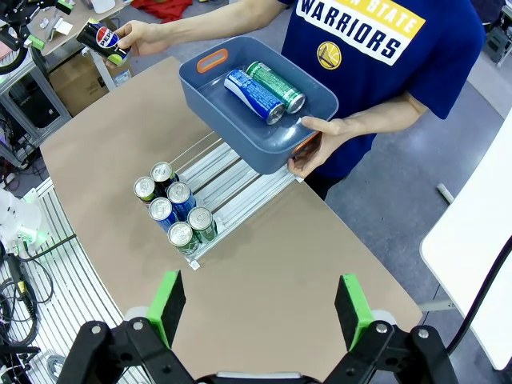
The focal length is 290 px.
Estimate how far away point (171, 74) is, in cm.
92.3
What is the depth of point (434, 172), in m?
1.83
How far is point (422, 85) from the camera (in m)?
0.50
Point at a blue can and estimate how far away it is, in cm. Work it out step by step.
Pixel: (250, 91)
Endpoints: (246, 105), (262, 86)
Apparent size = sqrt((262 - 246)**2 + (105 - 86)**2) = 25 px
Actual size ~ 5.0 cm
Depth = focal length * actual size / apparent size = 290 * 5.0 / 25 = 58.0 cm
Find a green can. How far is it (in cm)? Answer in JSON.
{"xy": [294, 99], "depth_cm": 54.0}
